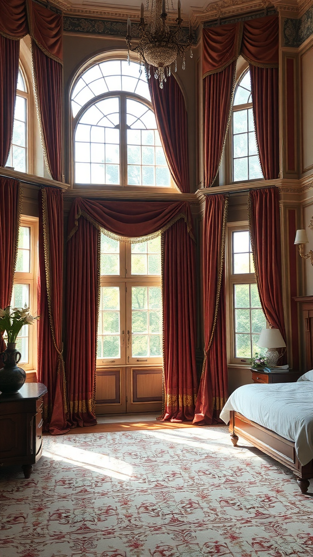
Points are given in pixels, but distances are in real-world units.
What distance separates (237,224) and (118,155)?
2.13 m

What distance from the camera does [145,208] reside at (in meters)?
7.16

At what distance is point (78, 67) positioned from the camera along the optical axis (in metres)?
7.04

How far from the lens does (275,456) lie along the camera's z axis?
446cm

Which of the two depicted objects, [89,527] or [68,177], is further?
[68,177]

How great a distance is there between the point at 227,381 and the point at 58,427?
7.76 ft

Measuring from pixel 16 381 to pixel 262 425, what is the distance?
8.08ft

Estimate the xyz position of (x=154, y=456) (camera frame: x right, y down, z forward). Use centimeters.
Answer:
(-2, 190, 513)

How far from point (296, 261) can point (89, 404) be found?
346 centimetres

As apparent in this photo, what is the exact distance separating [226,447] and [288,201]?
3344 millimetres

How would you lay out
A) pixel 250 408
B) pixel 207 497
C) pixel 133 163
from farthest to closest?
pixel 133 163, pixel 250 408, pixel 207 497

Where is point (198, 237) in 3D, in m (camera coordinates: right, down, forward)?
(0.64, -0.63, 7.32)

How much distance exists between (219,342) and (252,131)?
123 inches

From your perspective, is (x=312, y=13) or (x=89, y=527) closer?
(x=89, y=527)

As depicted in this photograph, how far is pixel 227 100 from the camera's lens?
6.92 m

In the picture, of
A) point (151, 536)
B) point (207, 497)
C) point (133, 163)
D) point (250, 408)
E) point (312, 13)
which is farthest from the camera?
point (133, 163)

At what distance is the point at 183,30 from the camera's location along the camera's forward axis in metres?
7.26

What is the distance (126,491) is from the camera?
4.13 metres

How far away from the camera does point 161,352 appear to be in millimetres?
7211

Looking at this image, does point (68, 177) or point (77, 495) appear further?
point (68, 177)

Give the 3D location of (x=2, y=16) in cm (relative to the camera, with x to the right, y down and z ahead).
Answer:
(-193, -328, 603)

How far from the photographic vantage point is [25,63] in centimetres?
674

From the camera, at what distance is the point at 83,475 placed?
455 centimetres
